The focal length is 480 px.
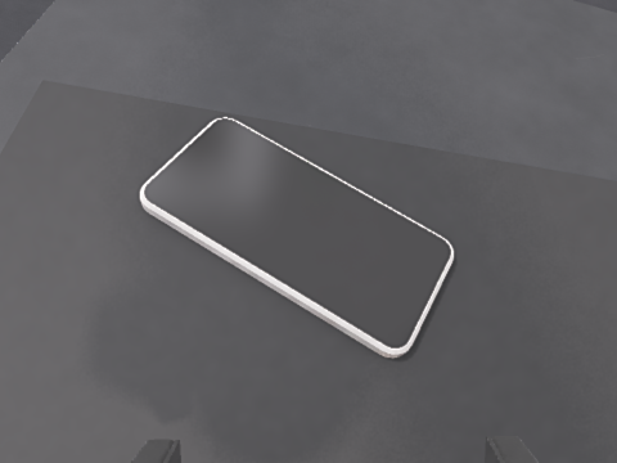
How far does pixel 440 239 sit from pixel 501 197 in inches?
2.34

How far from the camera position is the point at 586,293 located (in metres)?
0.244

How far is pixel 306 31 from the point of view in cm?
32.5

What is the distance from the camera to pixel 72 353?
7.77 inches

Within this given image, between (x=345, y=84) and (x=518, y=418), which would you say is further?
(x=345, y=84)

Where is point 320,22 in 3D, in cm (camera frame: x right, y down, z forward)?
(0.9, -14.4, 33.2)

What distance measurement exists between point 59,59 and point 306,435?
24.2 cm

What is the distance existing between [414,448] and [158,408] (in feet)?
0.338

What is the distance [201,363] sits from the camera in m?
0.201

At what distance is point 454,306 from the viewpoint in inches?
9.07

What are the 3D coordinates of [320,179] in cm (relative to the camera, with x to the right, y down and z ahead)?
(0.7, -2.7, 24.9)

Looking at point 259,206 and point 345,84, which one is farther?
point 345,84

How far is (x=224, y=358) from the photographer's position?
204 mm

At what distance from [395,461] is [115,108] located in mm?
223

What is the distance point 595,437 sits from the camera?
20.6cm

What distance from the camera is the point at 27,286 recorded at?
0.209 meters
